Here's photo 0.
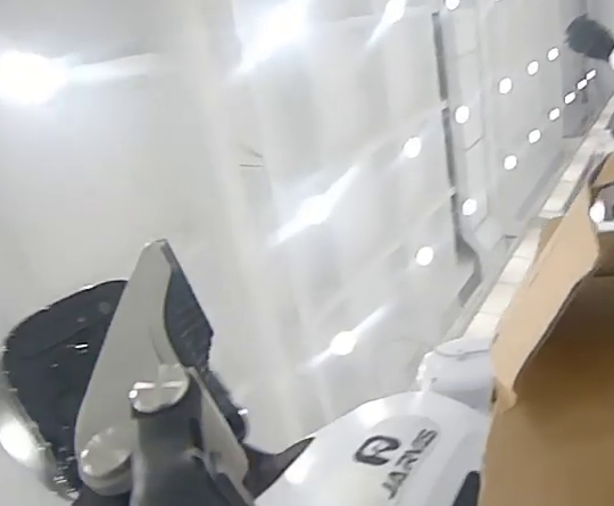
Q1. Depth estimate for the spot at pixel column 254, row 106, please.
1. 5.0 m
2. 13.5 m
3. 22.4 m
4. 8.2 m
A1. 1.

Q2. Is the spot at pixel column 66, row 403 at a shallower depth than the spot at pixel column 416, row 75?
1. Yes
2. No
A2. 1.

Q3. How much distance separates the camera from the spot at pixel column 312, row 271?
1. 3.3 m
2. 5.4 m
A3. 2.

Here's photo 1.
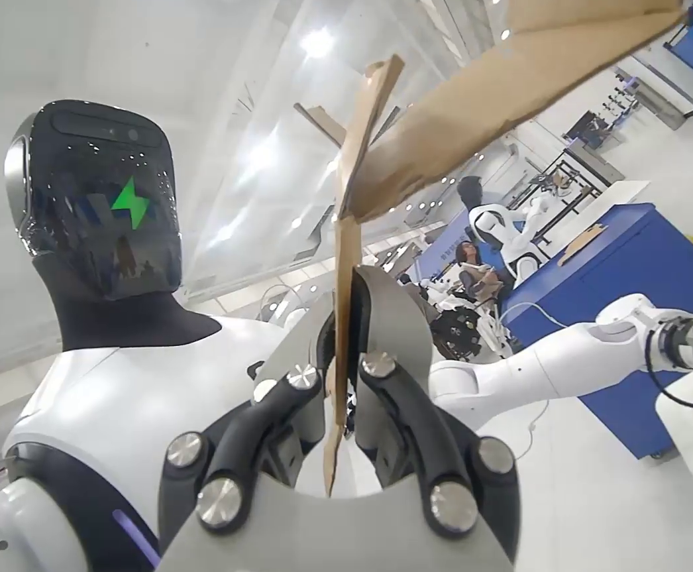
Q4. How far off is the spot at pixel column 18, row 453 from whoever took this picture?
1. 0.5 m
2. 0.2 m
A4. 2.

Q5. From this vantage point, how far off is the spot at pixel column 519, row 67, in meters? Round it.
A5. 0.1 m.

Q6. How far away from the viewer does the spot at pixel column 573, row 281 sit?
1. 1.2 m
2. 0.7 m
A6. 1.

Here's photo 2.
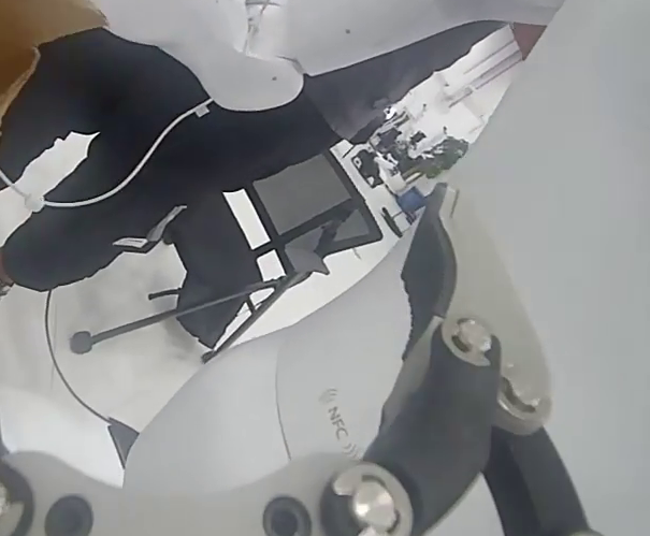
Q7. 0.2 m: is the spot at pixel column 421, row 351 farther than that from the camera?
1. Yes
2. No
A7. 2.

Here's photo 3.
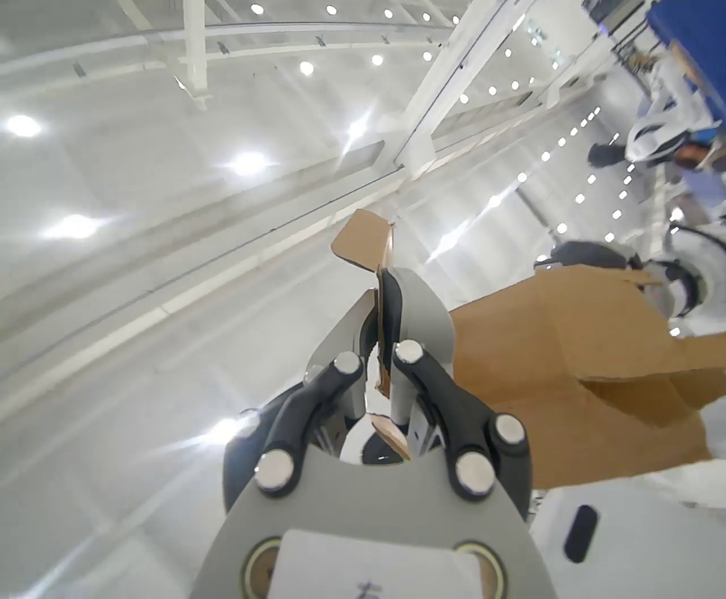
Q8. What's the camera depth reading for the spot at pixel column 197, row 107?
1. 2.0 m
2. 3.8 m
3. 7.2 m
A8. 2.

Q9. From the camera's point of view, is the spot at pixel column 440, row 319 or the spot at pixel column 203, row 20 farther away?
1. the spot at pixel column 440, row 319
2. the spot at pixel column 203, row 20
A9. 2.

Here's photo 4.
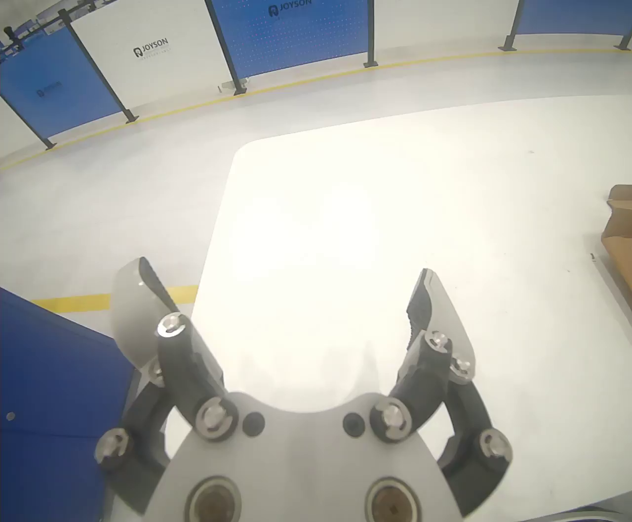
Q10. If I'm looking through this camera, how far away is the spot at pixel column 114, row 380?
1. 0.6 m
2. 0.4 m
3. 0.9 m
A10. 3.

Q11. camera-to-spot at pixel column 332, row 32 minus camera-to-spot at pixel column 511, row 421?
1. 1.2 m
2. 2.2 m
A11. 2.

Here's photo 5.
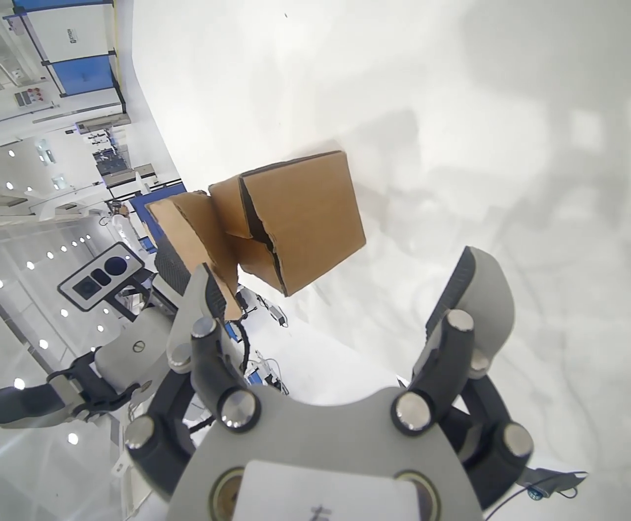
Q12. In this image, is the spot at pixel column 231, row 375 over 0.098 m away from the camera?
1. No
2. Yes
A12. 1.

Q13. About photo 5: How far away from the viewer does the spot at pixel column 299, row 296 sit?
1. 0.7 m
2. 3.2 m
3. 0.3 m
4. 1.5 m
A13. 3.

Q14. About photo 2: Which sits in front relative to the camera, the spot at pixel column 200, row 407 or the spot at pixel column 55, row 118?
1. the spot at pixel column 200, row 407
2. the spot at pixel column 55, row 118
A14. 1.

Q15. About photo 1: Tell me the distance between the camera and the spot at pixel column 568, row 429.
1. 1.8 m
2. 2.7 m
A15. 1.

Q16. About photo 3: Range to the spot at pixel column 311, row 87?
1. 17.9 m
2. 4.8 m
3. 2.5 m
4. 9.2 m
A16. 2.

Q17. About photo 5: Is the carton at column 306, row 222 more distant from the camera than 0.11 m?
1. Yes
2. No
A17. 1.

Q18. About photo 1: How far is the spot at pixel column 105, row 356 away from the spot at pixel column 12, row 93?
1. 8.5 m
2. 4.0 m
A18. 2.

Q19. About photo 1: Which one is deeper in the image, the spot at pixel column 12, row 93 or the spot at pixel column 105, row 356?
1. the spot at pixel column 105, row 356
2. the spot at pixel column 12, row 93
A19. 2.

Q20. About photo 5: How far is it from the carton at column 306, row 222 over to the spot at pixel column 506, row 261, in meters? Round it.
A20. 0.1 m.

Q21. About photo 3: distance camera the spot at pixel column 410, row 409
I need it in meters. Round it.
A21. 0.1 m.

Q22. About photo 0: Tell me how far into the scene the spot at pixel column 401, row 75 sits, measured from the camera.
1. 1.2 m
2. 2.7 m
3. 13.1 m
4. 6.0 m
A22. 4.

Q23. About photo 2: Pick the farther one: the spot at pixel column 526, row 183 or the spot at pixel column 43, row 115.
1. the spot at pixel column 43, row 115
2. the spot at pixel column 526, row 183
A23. 1.

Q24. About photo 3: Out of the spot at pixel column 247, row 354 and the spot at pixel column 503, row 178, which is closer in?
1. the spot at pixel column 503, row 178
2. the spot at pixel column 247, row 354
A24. 2.

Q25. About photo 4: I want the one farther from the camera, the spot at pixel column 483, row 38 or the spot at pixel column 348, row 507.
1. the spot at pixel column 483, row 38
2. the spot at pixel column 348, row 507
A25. 1.

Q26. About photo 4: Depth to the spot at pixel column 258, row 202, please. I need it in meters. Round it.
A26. 0.4 m.

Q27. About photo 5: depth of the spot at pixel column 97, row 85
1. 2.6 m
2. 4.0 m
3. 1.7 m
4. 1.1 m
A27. 2.

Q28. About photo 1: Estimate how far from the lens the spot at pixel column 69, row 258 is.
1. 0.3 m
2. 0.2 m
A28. 1.

